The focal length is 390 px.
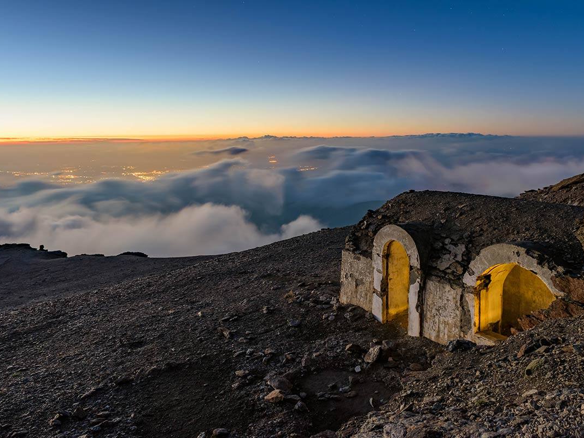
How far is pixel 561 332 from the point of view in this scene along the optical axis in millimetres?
6173

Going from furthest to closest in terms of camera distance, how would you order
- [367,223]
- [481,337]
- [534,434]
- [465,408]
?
[367,223], [481,337], [465,408], [534,434]

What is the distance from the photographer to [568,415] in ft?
13.1

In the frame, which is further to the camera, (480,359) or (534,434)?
(480,359)

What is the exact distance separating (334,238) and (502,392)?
19191 mm

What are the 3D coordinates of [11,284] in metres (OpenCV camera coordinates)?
(-18.27, 4.24, 25.51)

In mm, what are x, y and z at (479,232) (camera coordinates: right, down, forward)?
(4283, 314, 9041)

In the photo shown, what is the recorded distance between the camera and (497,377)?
5.60 m

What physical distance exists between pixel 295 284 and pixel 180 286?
17.8ft

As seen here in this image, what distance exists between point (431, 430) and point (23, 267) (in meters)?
34.1

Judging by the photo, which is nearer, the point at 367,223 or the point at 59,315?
the point at 367,223

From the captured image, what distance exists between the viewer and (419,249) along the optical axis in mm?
9287

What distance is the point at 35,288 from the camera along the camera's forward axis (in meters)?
23.6

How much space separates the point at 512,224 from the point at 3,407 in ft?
38.2

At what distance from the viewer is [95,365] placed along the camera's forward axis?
388 inches

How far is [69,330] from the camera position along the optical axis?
43.1 feet

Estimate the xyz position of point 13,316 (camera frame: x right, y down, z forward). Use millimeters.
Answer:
(-10827, 3788, 15239)

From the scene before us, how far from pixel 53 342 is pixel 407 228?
11195 millimetres

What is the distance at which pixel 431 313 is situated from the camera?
368 inches

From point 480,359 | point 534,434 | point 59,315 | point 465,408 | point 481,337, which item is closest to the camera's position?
point 534,434

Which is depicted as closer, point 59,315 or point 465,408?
point 465,408

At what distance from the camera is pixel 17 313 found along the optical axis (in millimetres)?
15660

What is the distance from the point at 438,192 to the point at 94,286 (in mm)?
19109
